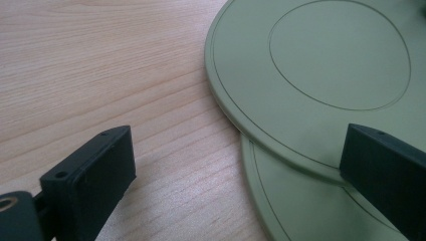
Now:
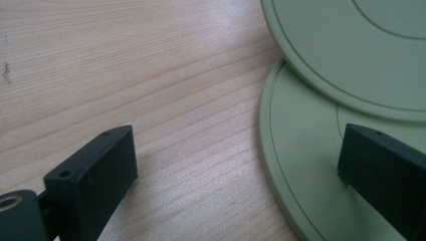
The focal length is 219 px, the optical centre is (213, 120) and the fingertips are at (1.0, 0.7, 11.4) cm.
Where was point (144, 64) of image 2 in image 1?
[128, 78]
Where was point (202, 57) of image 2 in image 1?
[187, 71]
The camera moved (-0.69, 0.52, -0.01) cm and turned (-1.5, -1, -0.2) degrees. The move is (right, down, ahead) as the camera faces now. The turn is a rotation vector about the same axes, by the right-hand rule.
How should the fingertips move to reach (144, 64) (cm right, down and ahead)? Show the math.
In image 1: (128, 78)
Lens distortion: small
Corrected for the turn = (128, 78) rotated by (1.5, 1, 0.2) degrees = (132, 72)
Shift in x = 132 - 144 = -12 px
Pixels from centre = 132 - 213 = -81 px
Depth = (focal length · move right - pixels from centre · move ahead) / shift = (219 · (-0.69) - (-81) · (-0.01)) / (-12) = (-151.11 - 0.81) / (-12) = -151.92 / (-12) = 12.7 cm
Right of the camera = (x - centre x) · depth / focal length = (144 - 213) · 12.7 / 219 = -4.0 cm
Down from the camera = (y - centre y) · depth / focal length = (64 - 120) · 12.7 / 219 = -3.2 cm
Offset = (right, down, depth) - fingertips = (-4.0, -3.2, 12.7) - (1.0, 0.7, 11.4) = (-5.0, -3.9, 1.3) cm
Would the fingertips close on that exact spot? no
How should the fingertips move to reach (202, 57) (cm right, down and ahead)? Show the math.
In image 1: (187, 71)
Lens distortion: small
Corrected for the turn = (187, 71) rotated by (1.5, 1, 0.2) degrees = (191, 65)
Shift in x = 191 - 202 = -11 px
Pixels from centre = 191 - 213 = -22 px
Depth = (focal length · move right - pixels from centre · move ahead) / shift = (219 · (-0.69) - (-22) · (-0.01)) / (-11) = (-151.11 - 0.22) / (-11) = -151.33 / (-11) = 13.8 cm
Right of the camera = (x - centre x) · depth / focal length = (202 - 213) · 13.8 / 219 = -0.7 cm
Down from the camera = (y - centre y) · depth / focal length = (57 - 120) · 13.8 / 219 = -4.0 cm
Offset = (right, down, depth) - fingertips = (-0.7, -4.0, 13.8) - (1.0, 0.7, 11.4) = (-1.7, -4.7, 2.4) cm
Would the fingertips close on that exact spot? no
